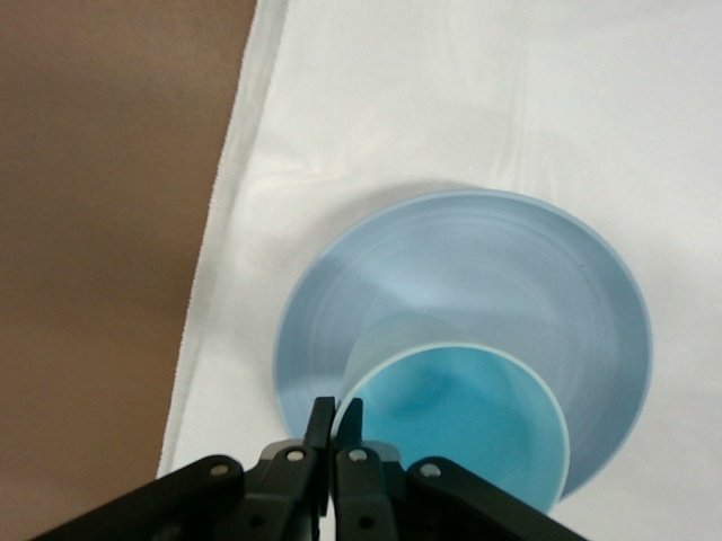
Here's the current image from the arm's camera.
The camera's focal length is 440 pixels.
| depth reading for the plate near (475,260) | 22.9 centimetres. |
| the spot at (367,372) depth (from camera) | 14.4 centimetres. |
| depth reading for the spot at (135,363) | 25.6 centimetres. |
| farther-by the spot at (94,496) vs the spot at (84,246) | 4.3 centimetres. |
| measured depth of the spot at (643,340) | 23.2 centimetres. |
